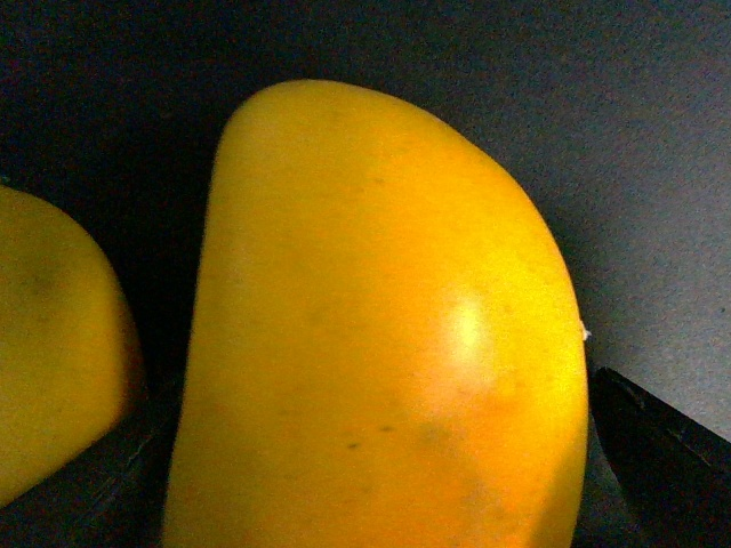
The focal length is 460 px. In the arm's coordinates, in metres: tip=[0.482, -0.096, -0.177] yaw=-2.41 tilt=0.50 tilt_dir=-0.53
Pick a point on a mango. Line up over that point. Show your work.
Mango: pixel (377, 331)
Where the gripper would land: (401, 381)
Offset right in the picture ≈ 0.000 m
Offset up in the picture ≈ 0.018 m
Picture right, in the arm's axes = (cos(yaw), sin(yaw)) = (cos(-2.41), sin(-2.41)) = (-0.744, -0.668)
Picture up, in the arm's axes = (-sin(yaw), cos(yaw)) = (0.668, -0.744)
Move = offset right × picture right + offset up × picture up = 0.000 × (-0.744, -0.668) + 0.018 × (0.668, -0.744) = (0.012, -0.013) m
New position = tip + move = (0.482, -0.096) + (0.012, -0.013) = (0.494, -0.109) m
Distance to move = √(0.012² + (-0.013)²) = 0.018 m
Lined up before moving (within 0.02 m)? 0.018 < 0.02, so yes
